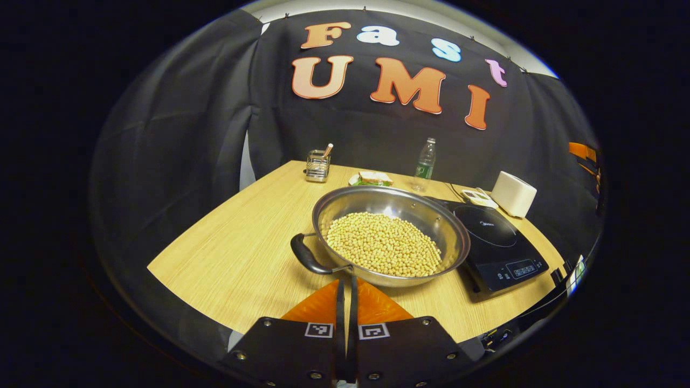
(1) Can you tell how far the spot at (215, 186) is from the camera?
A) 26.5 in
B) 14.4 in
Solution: A
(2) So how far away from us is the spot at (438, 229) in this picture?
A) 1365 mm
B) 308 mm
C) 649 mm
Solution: B
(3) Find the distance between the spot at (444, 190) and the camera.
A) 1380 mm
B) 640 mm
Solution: B
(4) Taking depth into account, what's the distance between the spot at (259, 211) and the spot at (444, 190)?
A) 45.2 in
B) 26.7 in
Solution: B
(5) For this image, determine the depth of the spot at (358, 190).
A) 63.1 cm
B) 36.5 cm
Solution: B
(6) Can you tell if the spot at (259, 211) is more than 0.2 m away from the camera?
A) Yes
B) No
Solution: A
